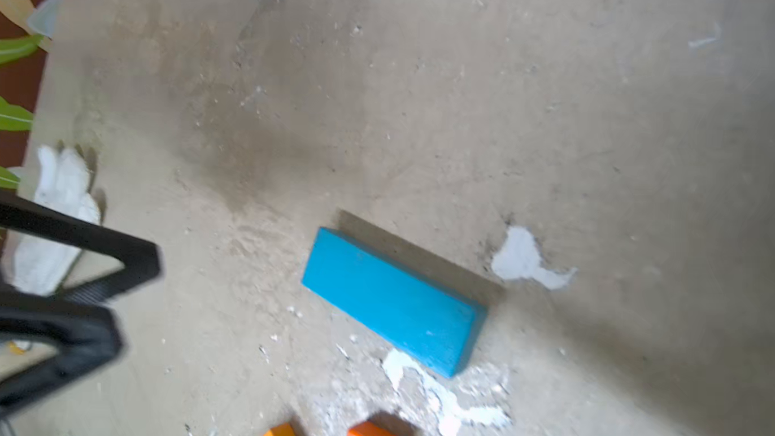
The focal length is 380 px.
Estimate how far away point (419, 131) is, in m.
0.18
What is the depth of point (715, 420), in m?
0.12
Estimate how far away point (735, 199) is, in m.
0.12
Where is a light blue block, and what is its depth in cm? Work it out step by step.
Pixel: (426, 320)
Edge pixels: (375, 331), (407, 269)
Apparent span = √((407 − 375)² + (331 − 269)²) = 70 px
Real span ≈ 3.0 cm
Depth = focal length × real span / apparent span = 380 × 3.0 / 70 = 16.3 cm
